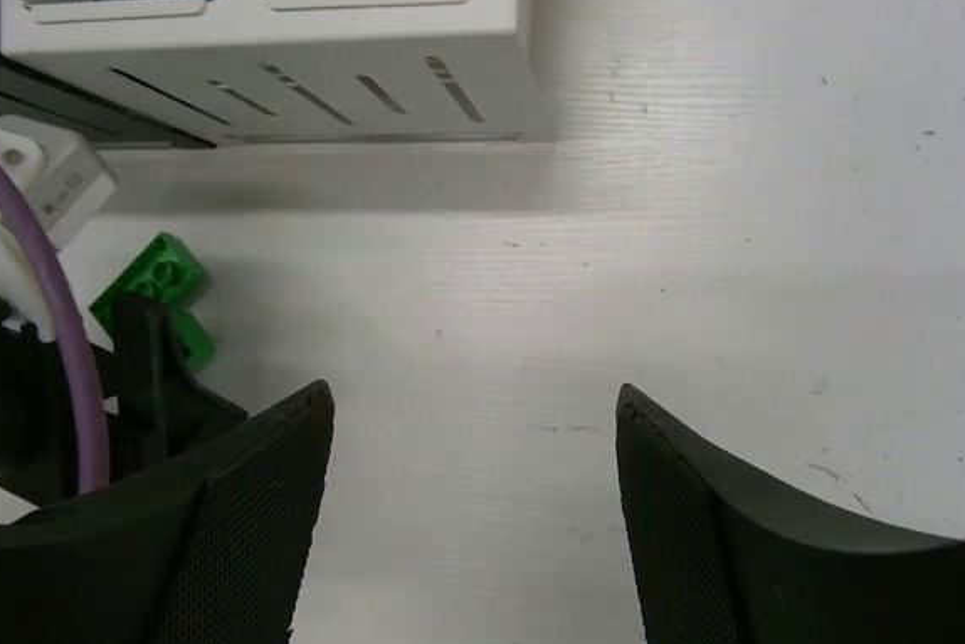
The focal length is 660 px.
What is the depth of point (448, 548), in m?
0.344
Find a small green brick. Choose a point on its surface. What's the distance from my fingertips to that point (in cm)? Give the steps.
Where the fingertips would meet: pixel (471, 399), depth ≈ 14.9 cm
Small green brick: pixel (199, 345), depth ≈ 35.1 cm
Ahead = object depth − fingertip depth = 35.1 − 14.9 = 20.2 cm
Right of the fingertips ≈ -15.5 cm
Down from the fingertips ≈ -0.6 cm
Straight-line distance = √(ahead² + right² + down²) = √(20.2² + (-15.5)² + (-0.6)²) = 25.5 cm
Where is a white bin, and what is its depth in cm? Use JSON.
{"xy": [254, 63], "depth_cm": 23.3}
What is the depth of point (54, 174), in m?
0.211
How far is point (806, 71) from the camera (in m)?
0.306
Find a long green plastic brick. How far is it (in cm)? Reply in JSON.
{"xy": [165, 273], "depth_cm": 36.0}
